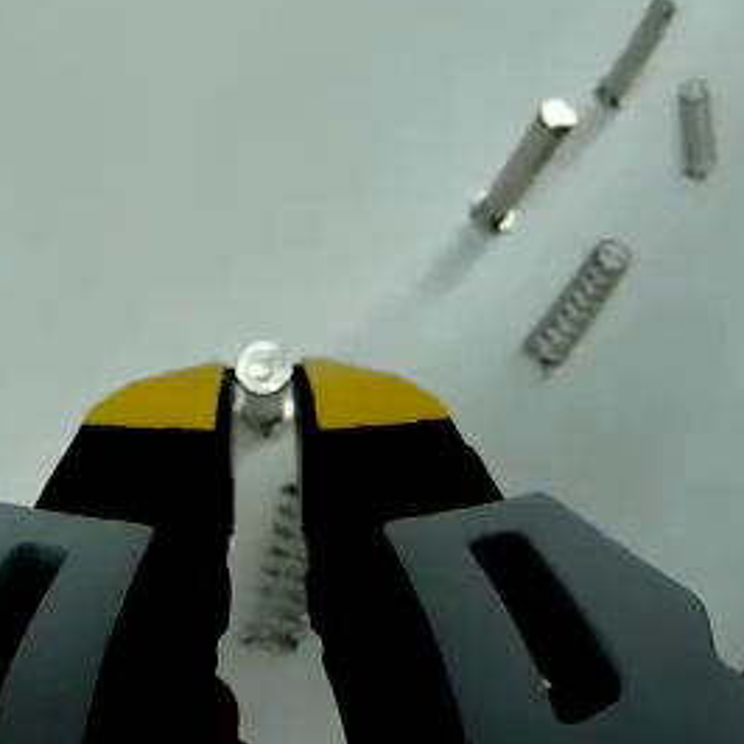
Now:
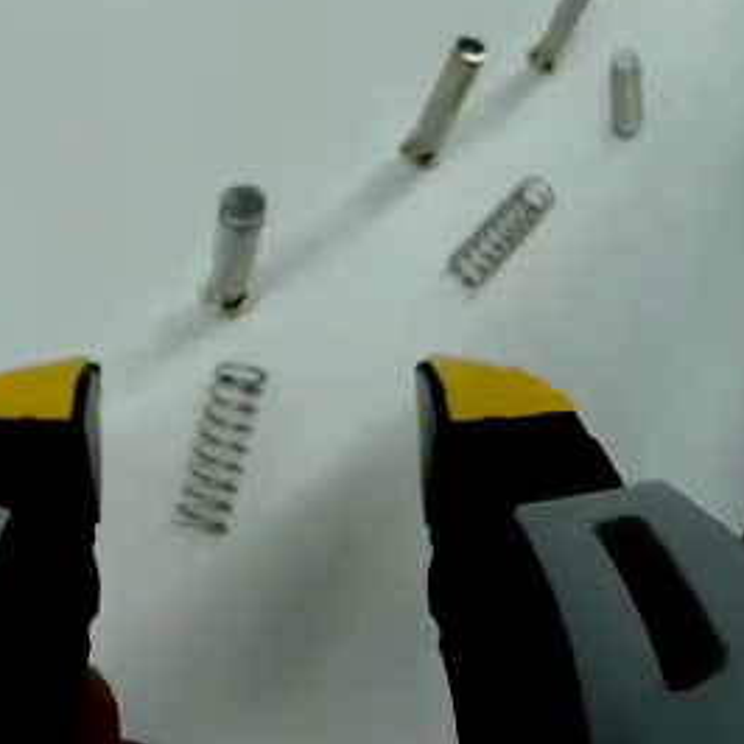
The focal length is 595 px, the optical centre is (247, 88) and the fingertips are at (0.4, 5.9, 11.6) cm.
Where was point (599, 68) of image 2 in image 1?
[668, 102]
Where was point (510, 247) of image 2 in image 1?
[588, 319]
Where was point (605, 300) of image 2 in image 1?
[679, 364]
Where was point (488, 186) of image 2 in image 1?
[562, 249]
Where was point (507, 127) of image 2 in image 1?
[577, 178]
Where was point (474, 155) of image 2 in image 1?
[544, 213]
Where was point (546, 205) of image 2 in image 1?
[623, 267]
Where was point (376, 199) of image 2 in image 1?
[447, 272]
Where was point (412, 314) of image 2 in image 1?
[486, 400]
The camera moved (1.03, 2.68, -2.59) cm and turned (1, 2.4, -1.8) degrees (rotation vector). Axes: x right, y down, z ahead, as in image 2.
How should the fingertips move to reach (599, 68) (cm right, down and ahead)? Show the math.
In image 1: (668, 102)
Lens distortion: too large to triangulate
Depth ≈ 27.8 cm
Right of the camera ≈ 18.8 cm
Down from the camera ≈ -1.1 cm
Offset = (right, down, depth) − fingertips = (18.8, -1.1, 27.8) − (0.4, 5.9, 11.6) = (18.4, -7.0, 16.2) cm
Between the fingers? no
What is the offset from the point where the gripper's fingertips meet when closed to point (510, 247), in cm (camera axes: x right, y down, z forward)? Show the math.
In image 1: (588, 319)
Lens distortion: too large to triangulate
Depth ≈ 20.0 cm
Right of the camera ≈ 9.8 cm
Down from the camera ≈ 5.9 cm
Offset = (right, down, depth) − fingertips = (9.8, 5.9, 20.0) − (0.4, 5.9, 11.6) = (9.4, 0.0, 8.4) cm
Between the fingers? no
